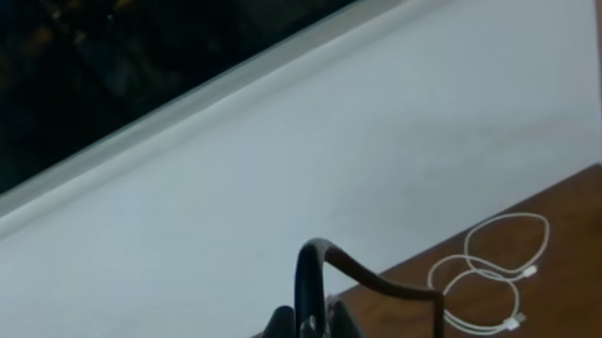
distance from camera to the surface at x=73, y=229 (inches) ... 22
distance camera to the surface at x=112, y=262 (inches) ... 24
closer: the surface at x=455, y=329 or the surface at x=76, y=197 ... surface at x=76, y=197
depth margin the surface at x=211, y=276 over the surface at x=106, y=225 (inches) ... 4
the surface at x=329, y=178 distance from lens (inches) ... 24
